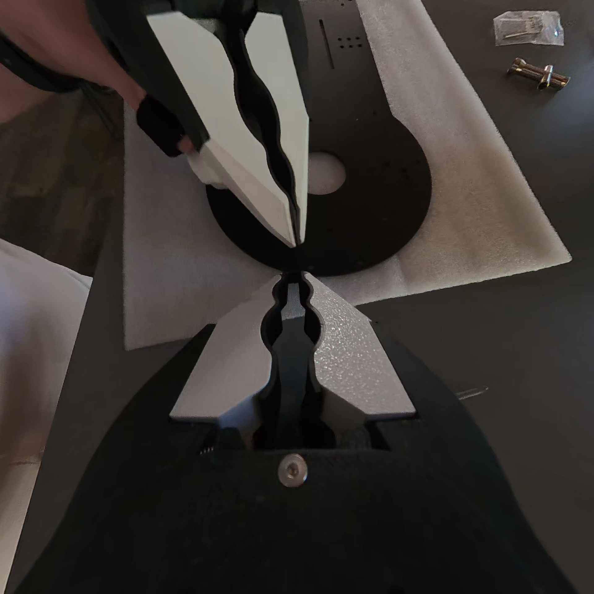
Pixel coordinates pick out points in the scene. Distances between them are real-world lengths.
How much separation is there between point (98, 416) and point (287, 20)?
22.1 cm

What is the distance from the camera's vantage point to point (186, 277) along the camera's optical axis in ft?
0.518

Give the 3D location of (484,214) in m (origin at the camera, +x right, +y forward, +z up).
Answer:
(0.130, 0.173, 0.057)

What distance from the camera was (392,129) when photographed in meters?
0.192

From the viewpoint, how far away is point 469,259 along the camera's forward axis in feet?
0.534

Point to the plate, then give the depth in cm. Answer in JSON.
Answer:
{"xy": [385, 208], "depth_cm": 17.1}

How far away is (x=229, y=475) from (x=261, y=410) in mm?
22

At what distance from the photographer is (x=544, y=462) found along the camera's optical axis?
0.130 m

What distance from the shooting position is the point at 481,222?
0.171 meters

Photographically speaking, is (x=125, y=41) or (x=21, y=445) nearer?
(x=125, y=41)

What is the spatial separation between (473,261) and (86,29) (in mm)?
243

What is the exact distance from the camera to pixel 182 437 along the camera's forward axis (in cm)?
6.0

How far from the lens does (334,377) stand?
0.244 ft

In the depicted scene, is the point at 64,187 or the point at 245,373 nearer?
the point at 245,373

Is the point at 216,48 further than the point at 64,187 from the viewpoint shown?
No

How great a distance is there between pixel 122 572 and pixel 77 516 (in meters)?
0.017

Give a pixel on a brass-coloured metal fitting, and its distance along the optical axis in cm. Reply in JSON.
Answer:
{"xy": [540, 75], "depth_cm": 21.1}

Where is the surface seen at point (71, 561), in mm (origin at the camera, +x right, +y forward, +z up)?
(-38, 42, -45)

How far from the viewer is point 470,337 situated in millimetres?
149
